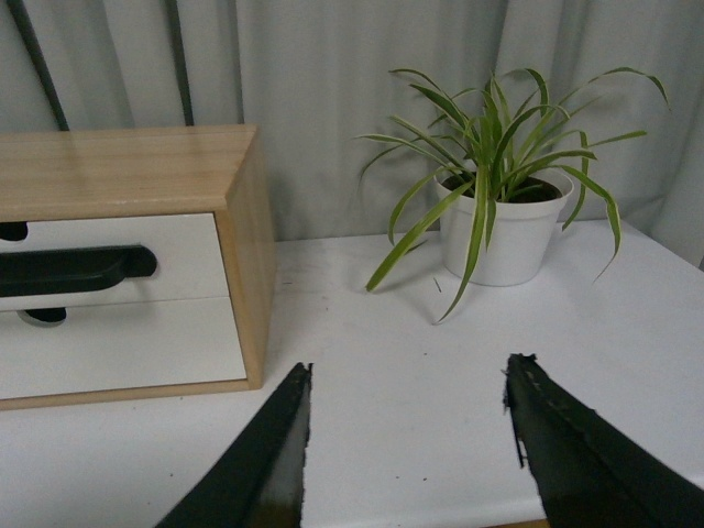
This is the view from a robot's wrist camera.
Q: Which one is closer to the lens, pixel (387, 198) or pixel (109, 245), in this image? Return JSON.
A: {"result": "pixel (109, 245)"}
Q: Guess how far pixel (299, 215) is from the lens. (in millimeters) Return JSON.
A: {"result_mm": 705}
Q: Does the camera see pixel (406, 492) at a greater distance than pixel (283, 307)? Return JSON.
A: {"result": false}
